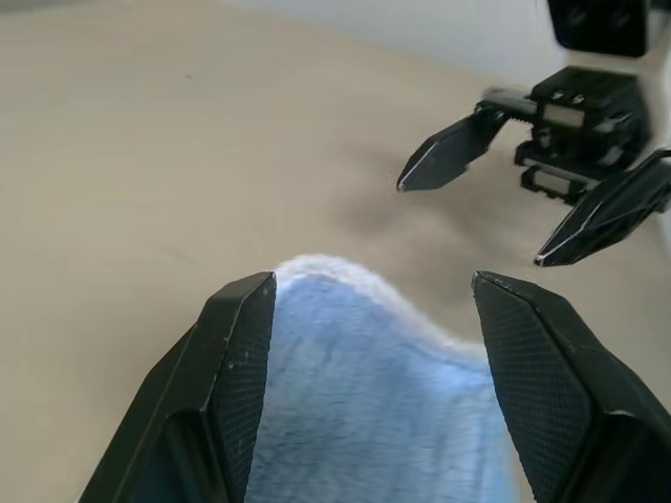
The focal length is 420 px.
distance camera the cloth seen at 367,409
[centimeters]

17.4 cm or so.

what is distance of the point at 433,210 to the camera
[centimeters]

I'd estimate 30.4 cm.

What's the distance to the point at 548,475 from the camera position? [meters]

0.068 m or so.

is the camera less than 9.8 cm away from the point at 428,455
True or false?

false

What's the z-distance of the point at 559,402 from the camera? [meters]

0.065 m, roughly.

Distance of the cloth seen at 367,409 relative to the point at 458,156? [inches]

I get 5.4 in.

